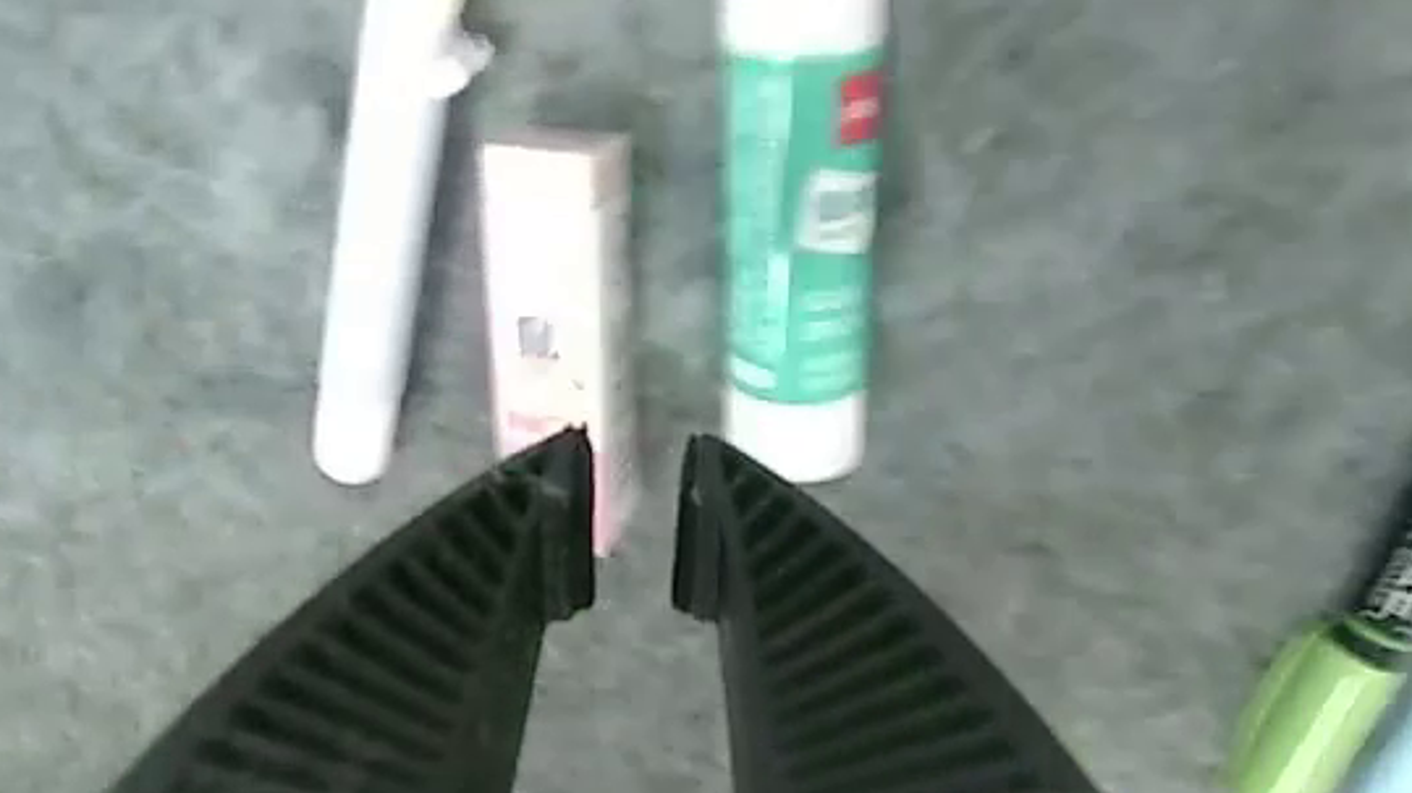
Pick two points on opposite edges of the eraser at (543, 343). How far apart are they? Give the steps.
True size ≈ 2.1 cm
Opposite edges: (488, 345), (629, 342)
Apparent size = √((629 - 488)² + (345 - 342)²) = 141 px
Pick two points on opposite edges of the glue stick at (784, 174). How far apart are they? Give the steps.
True size ≈ 2.0 cm
Opposite edges: (721, 174), (876, 174)
Apparent size = 876 - 721 = 155 px
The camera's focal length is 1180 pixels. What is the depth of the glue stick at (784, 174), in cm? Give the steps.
Depth = focal length · true size / apparent size = 1180 · 2.0 / 155 = 15.2 cm
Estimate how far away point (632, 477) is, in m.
0.19
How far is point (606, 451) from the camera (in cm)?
17.0
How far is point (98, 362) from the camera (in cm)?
18.1
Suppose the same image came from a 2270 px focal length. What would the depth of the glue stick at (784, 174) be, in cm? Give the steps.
Depth = focal length · true size / apparent size = 2270 · 2.0 / 155 = 29.3 cm
